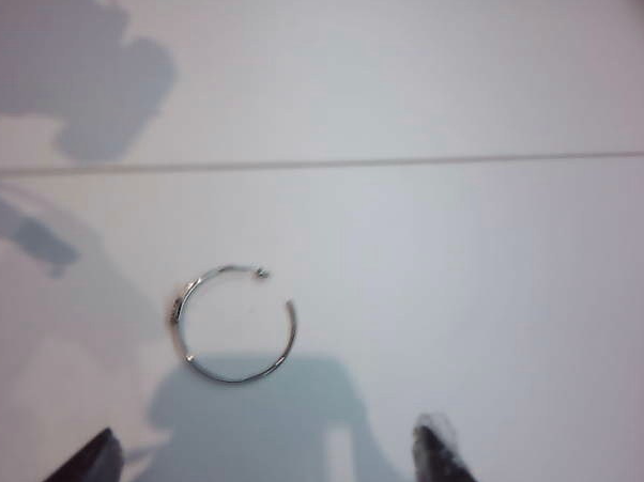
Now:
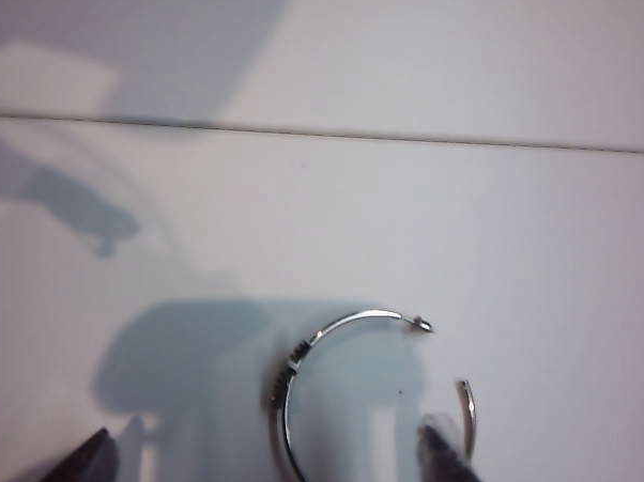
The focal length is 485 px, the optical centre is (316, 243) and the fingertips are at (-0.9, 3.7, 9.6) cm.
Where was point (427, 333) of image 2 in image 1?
[265, 278]
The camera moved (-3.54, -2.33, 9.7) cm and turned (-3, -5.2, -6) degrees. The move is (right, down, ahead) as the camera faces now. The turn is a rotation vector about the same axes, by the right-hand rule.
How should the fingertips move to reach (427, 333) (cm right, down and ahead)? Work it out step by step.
Same point in image 1: (265, 278)
Lens distortion: small
Corrected for the turn = (265, 278) rotated by (3, 5.2, 6) degrees = (307, 249)
Parallax in x = 307 - 427 = -120 px
Pixels from centre = 307 - 316 = -9 px
Depth = (focal length * move right - pixels from centre * move ahead) / parallax = (485 * (-3.54) - (-9) * 9.7) / (-120) = (-1716.9 - (-87.3)) / (-120) = -1629.6 / (-120) = 13.6 cm
Right of the camera = (x - centre x) * depth / focal length = (427 - 316) * 13.6 / 485 = 3.1 cm
Down from the camera = (y - centre y) * depth / focal length = (333 - 243) * 13.6 / 485 = 2.5 cm
Offset = (right, down, depth) - fingertips = (3.1, 2.5, 13.6) - (-0.9, 3.7, 9.6) = (4.0, -1.2, 4.0) cm
Between the fingers? no
